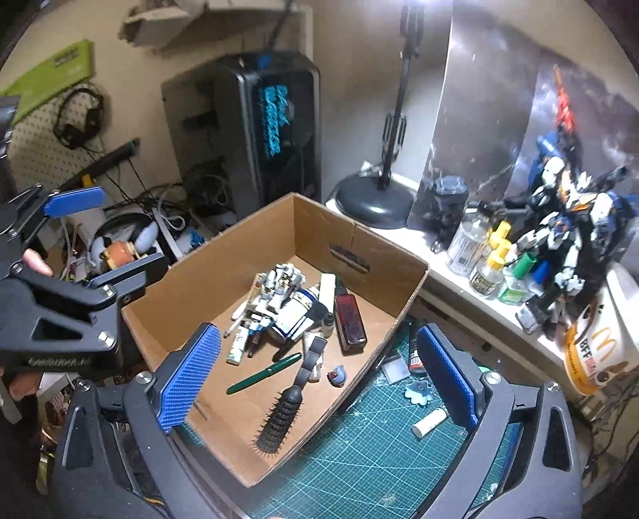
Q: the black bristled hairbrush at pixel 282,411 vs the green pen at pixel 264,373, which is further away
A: The green pen is further.
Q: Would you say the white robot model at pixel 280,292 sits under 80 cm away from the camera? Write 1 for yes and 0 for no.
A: 1
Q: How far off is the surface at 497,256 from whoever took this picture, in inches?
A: It's roughly 10.4 in from the lens.
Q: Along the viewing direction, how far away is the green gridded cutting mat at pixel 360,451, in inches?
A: Depth: 10.5 in.
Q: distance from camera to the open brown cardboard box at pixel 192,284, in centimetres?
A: Its depth is about 33.7 cm.
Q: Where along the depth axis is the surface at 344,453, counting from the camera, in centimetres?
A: 26.5 cm from the camera.
